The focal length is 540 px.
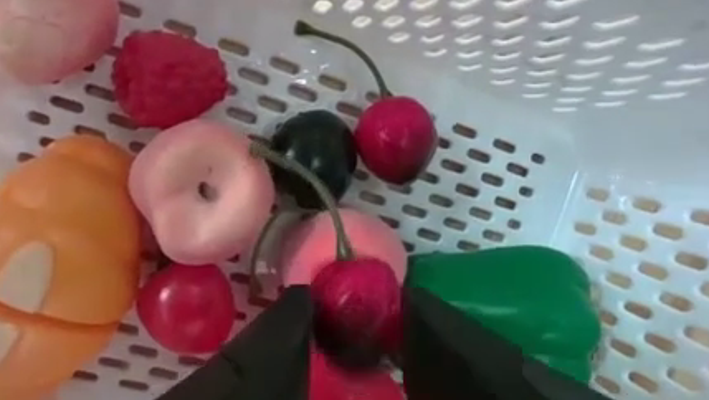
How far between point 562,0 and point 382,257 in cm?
6.7

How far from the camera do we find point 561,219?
176 mm

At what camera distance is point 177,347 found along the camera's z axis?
0.414 ft

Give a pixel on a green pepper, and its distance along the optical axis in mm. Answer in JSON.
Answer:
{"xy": [509, 298], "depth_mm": 136}

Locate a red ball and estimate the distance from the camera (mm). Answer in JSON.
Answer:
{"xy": [187, 306], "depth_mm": 123}

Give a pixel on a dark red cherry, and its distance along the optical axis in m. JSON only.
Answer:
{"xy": [356, 301], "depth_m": 0.100}

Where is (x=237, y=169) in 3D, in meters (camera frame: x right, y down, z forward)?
(-0.026, -0.007, 0.118)

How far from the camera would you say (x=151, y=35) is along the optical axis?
12.1cm

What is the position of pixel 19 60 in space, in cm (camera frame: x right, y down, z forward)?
(-7.3, -3.1, 11.2)

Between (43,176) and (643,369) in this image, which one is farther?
(643,369)

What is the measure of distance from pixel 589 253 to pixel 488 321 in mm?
50

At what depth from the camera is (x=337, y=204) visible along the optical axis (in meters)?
0.14

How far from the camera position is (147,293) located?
4.89 inches

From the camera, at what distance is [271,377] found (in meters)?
0.07

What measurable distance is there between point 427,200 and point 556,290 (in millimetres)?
44

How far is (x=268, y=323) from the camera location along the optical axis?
0.274ft

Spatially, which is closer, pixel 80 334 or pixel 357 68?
pixel 80 334

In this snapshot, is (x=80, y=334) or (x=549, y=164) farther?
(x=549, y=164)

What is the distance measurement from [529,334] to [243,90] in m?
0.10

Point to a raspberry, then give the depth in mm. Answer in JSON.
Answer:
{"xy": [166, 75], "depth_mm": 122}

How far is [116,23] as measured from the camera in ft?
0.40
